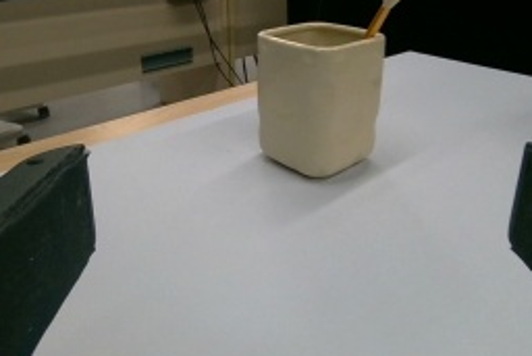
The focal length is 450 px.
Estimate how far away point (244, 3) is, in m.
1.714
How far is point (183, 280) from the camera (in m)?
0.259
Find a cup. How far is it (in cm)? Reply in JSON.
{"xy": [321, 61], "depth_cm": 31.5}
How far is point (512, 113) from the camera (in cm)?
48.6
